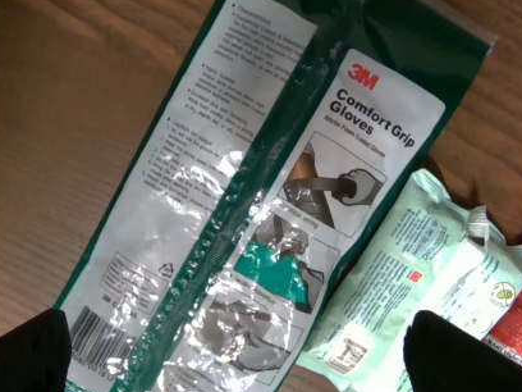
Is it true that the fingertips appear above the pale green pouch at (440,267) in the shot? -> no
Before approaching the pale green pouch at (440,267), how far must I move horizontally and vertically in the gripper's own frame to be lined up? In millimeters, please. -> 107mm to the right, 59mm down
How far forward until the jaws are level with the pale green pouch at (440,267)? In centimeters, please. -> 10.3cm
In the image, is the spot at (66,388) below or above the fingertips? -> below
